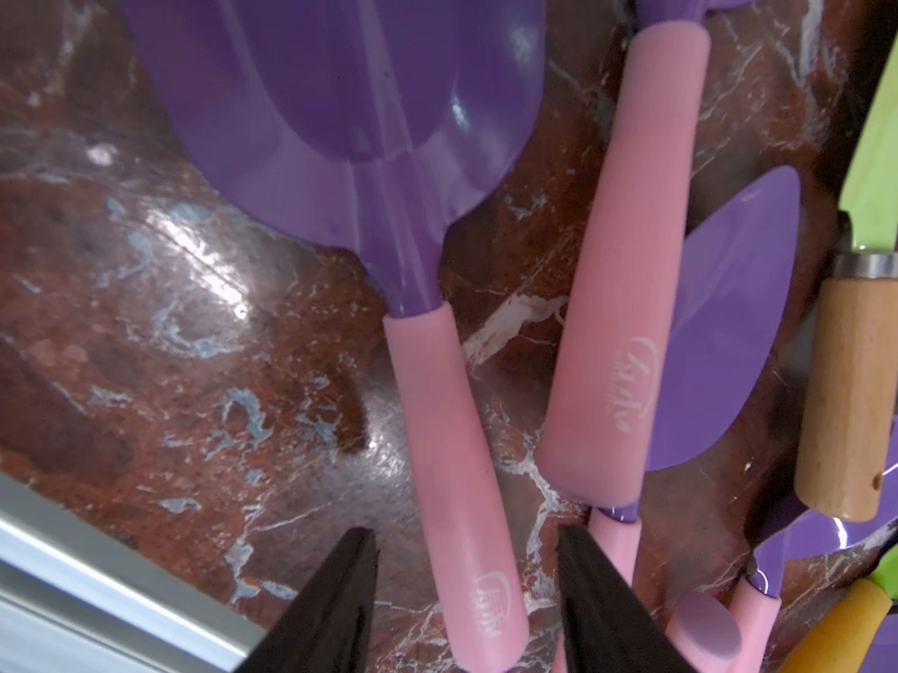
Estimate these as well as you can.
In this image, the purple shovel at column 351, row 105 sits on the gripper's left.
Measured in the wrist cam image, the purple shovel at column 351, row 105's vertical distance from the end effector's aim line is 9.1 centimeters up.
Measured along the approach axis, the fingertips are short of the purple shovel at column 351, row 105 by 2.9 centimeters.
